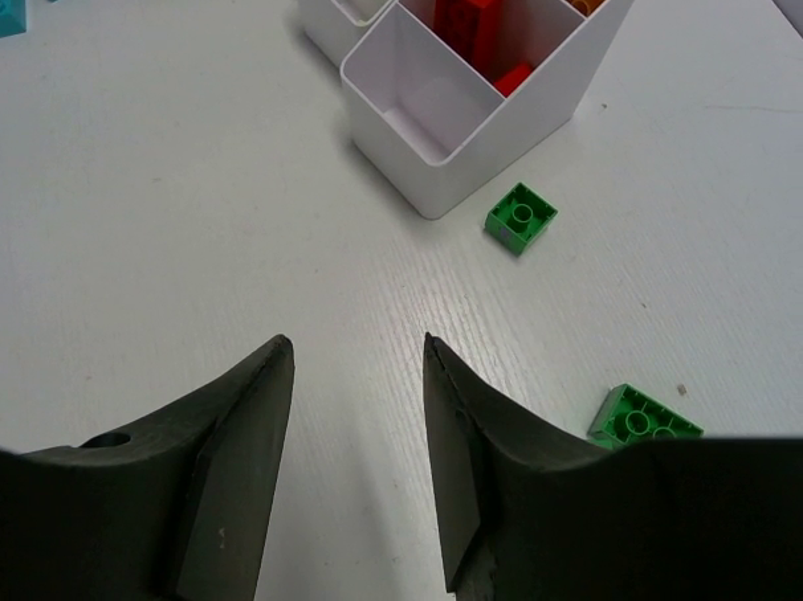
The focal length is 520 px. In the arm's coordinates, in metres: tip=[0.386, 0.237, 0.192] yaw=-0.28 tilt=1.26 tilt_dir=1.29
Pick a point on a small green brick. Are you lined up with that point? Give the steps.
Small green brick: at (521, 216)
Where the gripper would land if it went straight down: (372, 423)
Error right in the image: about 0.097 m
Error up in the image: about 0.132 m
Image right, in the arm's axes = (cos(yaw), sin(yaw)) = (cos(-0.28), sin(-0.28)) = (0.961, -0.276)
Image up, in the arm's axes = (-sin(yaw), cos(yaw)) = (0.276, 0.961)
Move = error right * image right + error up * image up = 0.097 * (0.961, -0.276) + 0.132 * (0.276, 0.961) = (0.130, 0.100) m
Goal = tip + move = (0.386, 0.237) + (0.130, 0.100) = (0.516, 0.337) m
Length of the move = sqrt(0.130^2 + 0.100^2) = 0.164 m
Lined up (within 0.02 m)? 0.164 >= 0.02, so no
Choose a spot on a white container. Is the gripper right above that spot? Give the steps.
White container: at (436, 127)
Where the gripper would land if it went straight down: (372, 423)
Error right in the image: about 0.043 m
Error up in the image: about 0.195 m
Image right, in the arm's axes = (cos(yaw), sin(yaw)) = (cos(-0.28), sin(-0.28)) = (0.961, -0.276)
Image up, in the arm's axes = (-sin(yaw), cos(yaw)) = (0.276, 0.961)
Move = error right * image right + error up * image up = 0.043 * (0.961, -0.276) + 0.195 * (0.276, 0.961) = (0.095, 0.176) m
Goal = tip + move = (0.386, 0.237) + (0.095, 0.176) = (0.481, 0.413) m
Length of the move = sqrt(0.095^2 + 0.176^2) = 0.200 m
Lined up (within 0.02 m)? 0.200 >= 0.02, so no
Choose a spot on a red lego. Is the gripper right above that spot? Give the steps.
Red lego: at (468, 4)
Where the gripper would land if it went straight down: (372, 423)
Error right in the image: about 0.053 m
Error up in the image: about 0.208 m
Image right, in the arm's axes = (cos(yaw), sin(yaw)) = (cos(-0.28), sin(-0.28)) = (0.961, -0.276)
Image up, in the arm's axes = (-sin(yaw), cos(yaw)) = (0.276, 0.961)
Move = error right * image right + error up * image up = 0.053 * (0.961, -0.276) + 0.208 * (0.276, 0.961) = (0.108, 0.185) m
Goal = tip + move = (0.386, 0.237) + (0.108, 0.185) = (0.494, 0.422) m
Length of the move = sqrt(0.108^2 + 0.185^2) = 0.214 m
Lined up (within 0.02 m)? 0.214 >= 0.02, so no
